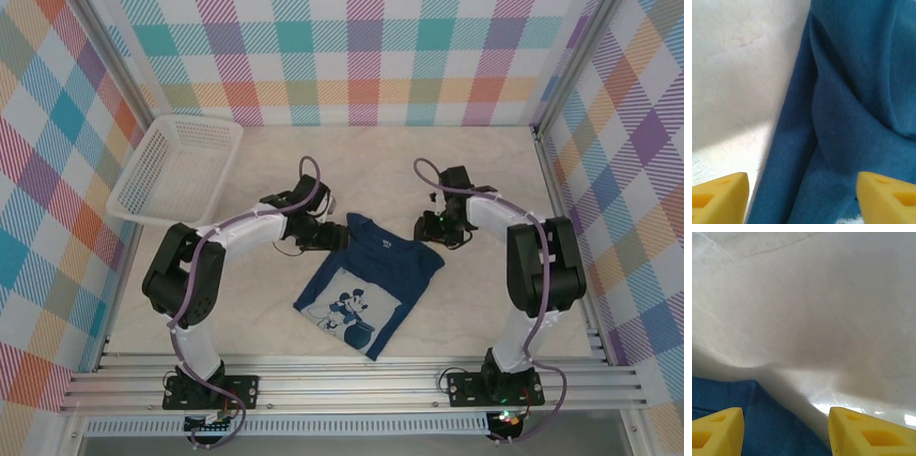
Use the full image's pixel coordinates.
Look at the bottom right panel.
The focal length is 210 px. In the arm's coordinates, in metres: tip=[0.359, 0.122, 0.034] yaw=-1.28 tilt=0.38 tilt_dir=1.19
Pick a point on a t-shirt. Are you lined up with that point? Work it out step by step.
T-shirt: at (693, 402)
Going straight down, the gripper lands at: (797, 395)
Gap right in the image ≈ -0.054 m
Gap up in the image ≈ -0.004 m
Image right, in the arm's axes = (cos(yaw), sin(yaw)) = (cos(-1.28), sin(-1.28)) = (0.287, -0.958)
Image up, in the arm's axes = (-sin(yaw), cos(yaw)) = (0.958, 0.287)
Move = gap right × image right + gap up × image up = -0.054 × (0.287, -0.958) + (-0.004) × (0.958, 0.287) = (-0.019, 0.051) m
Goal = tip + move = (0.359, 0.122) + (-0.019, 0.051) = (0.340, 0.173) m
Length of the move = √((-0.019)² + 0.051²) = 0.054 m
Lined up (within 0.02 m)? 0.054 ≥ 0.02, so no
